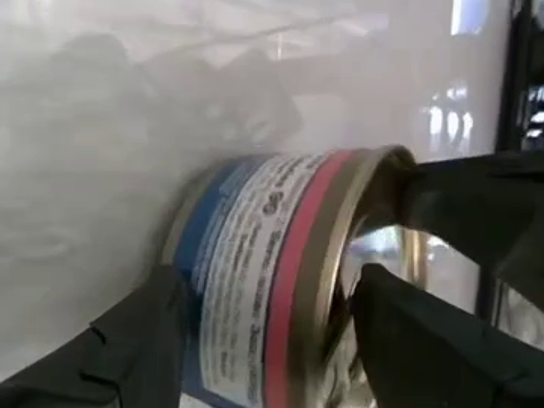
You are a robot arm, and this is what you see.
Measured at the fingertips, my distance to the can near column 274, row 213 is 1.7 centimeters.
